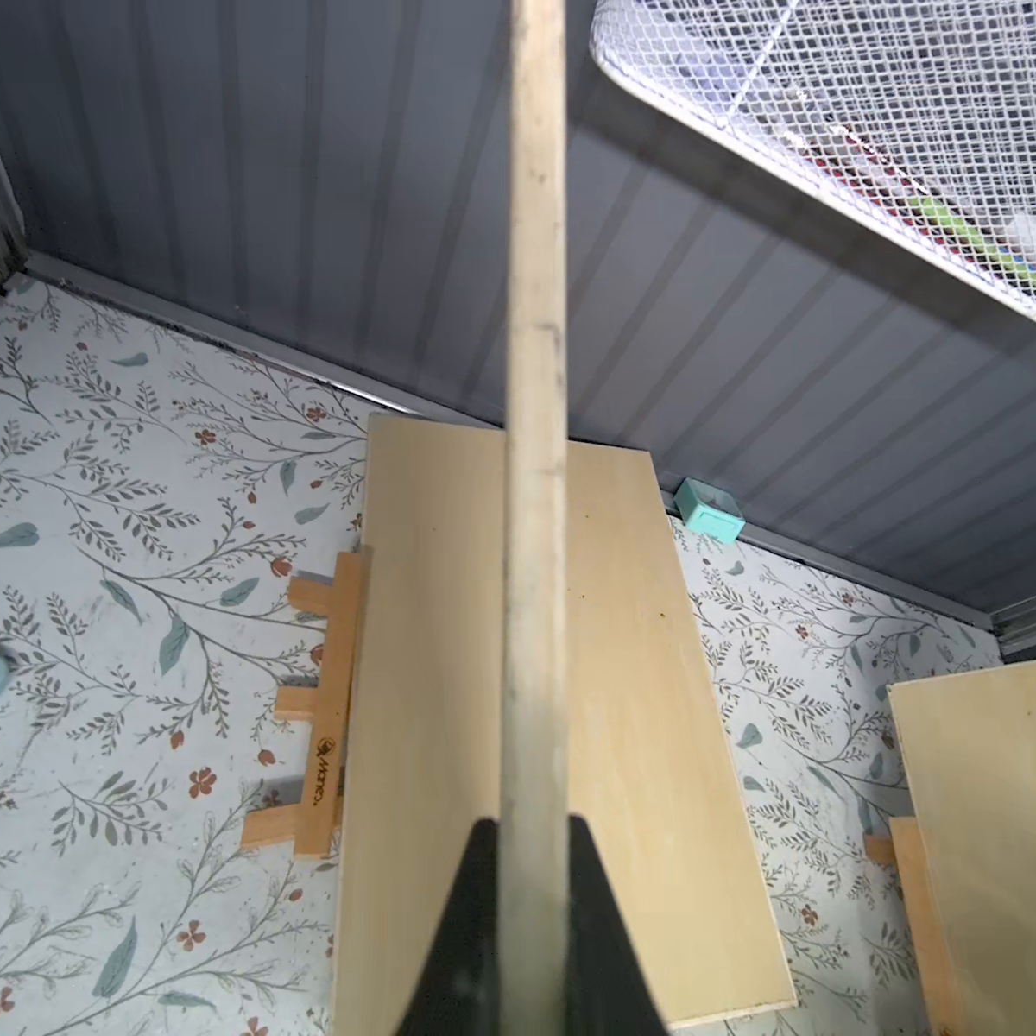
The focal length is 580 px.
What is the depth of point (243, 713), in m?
0.403
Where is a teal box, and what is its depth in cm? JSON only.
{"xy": [712, 515], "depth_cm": 60.7}
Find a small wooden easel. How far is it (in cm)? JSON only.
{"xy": [304, 822], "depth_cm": 34.5}
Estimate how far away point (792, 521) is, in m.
0.675
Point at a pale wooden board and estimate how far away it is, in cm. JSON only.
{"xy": [655, 786], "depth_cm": 42.1}
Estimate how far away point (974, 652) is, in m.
0.696
